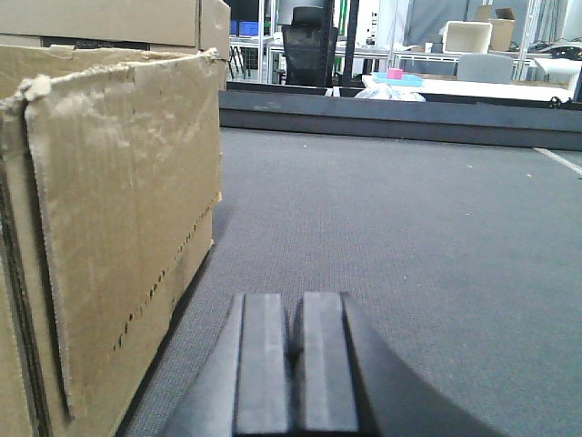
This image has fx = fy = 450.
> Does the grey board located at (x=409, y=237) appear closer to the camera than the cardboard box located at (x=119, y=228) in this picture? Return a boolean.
false
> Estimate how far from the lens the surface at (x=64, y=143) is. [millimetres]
151 mm
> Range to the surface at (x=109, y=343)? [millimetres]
200 mm
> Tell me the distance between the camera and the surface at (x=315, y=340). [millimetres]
91 mm
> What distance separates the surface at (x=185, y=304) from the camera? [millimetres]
386 mm
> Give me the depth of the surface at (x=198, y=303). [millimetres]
392 mm
